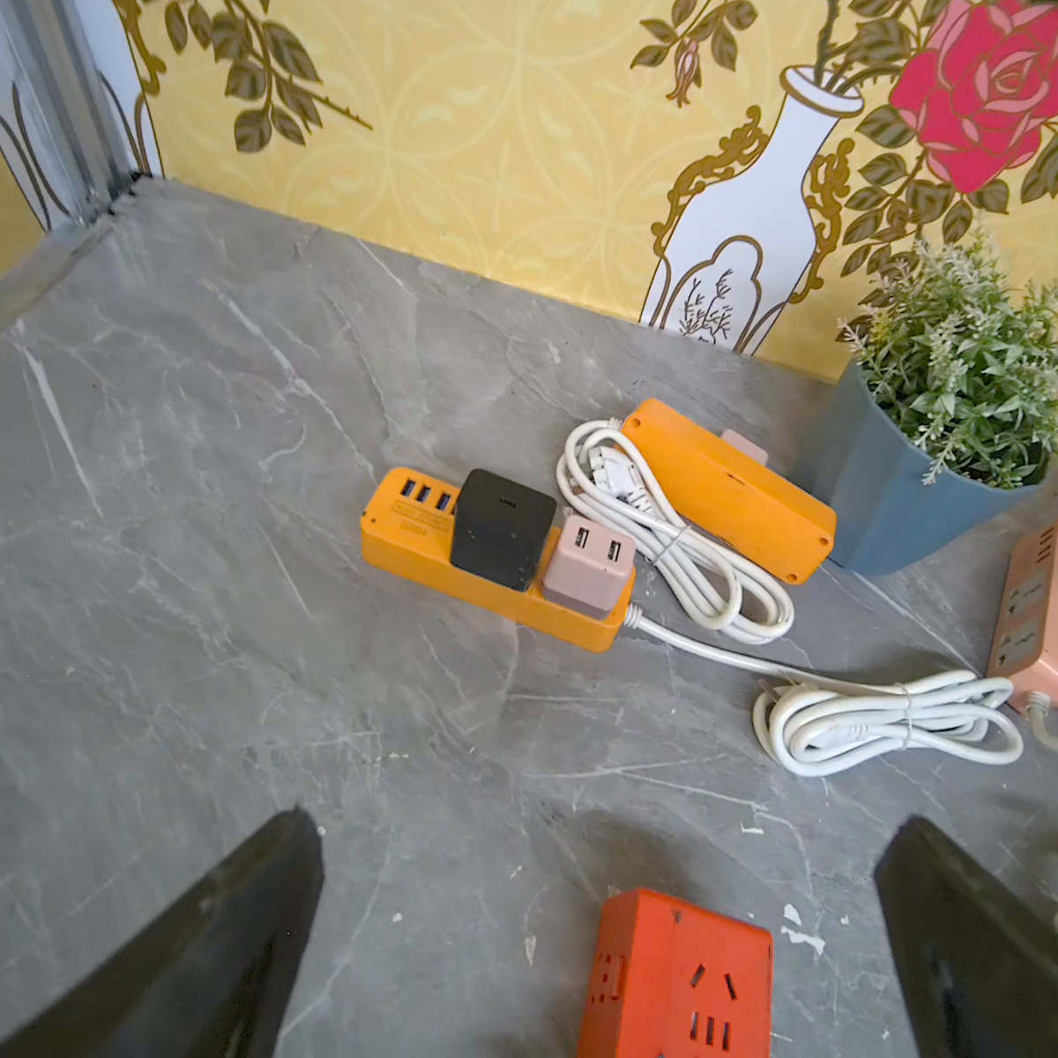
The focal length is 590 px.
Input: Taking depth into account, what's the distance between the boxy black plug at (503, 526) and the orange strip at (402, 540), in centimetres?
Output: The distance is about 7cm.
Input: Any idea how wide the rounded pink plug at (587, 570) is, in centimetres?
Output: About 4cm across.
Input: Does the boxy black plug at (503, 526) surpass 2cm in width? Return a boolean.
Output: true
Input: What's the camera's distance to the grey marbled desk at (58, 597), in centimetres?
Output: Close to 29cm.
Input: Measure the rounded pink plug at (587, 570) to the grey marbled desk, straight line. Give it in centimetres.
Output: Close to 26cm.
